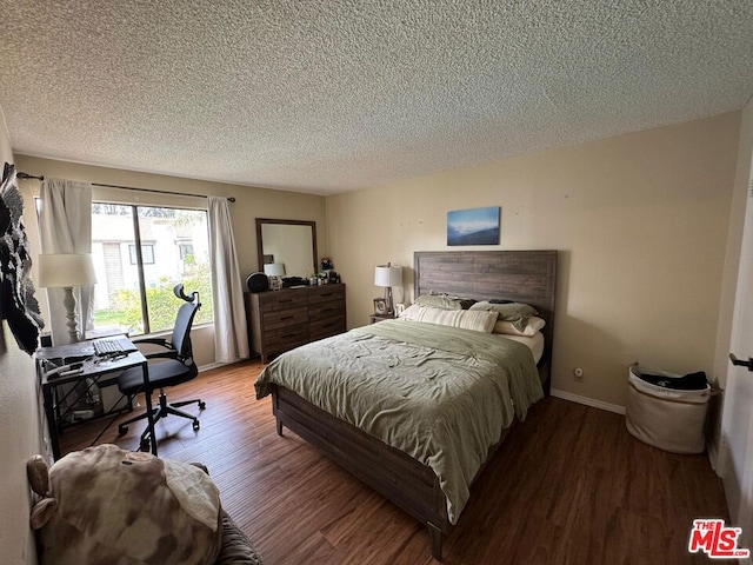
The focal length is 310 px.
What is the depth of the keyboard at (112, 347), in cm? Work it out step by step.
Endpoints: (93, 348), (134, 344)
Real size ≈ 31.5 cm
Size in the image = √((134 − 93)² + (348 − 344)²) = 41 px
Depth = focal length × real size ÷ size in the image = 310 × 31.5 ÷ 41 = 238.2 cm
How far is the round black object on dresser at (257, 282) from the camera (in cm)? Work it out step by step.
Endpoints: (246, 282), (269, 282)
Real size ≈ 30.9 cm
Size in the image = 269 − 246 = 23 px
Depth = focal length × real size ÷ size in the image = 310 × 30.9 ÷ 23 = 416.5 cm
